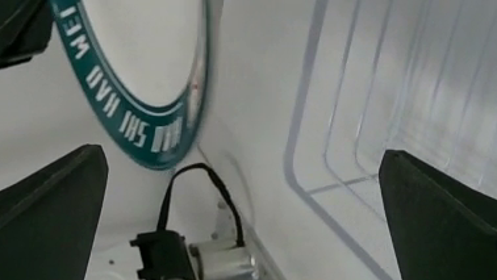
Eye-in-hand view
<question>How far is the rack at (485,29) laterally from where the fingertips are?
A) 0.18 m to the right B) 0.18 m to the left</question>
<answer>A) 0.18 m to the right</answer>
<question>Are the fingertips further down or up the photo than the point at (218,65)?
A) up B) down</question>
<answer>B) down</answer>
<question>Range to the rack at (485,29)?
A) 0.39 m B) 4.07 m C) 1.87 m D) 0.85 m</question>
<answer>A) 0.39 m</answer>
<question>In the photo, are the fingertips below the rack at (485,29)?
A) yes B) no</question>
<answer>A) yes</answer>
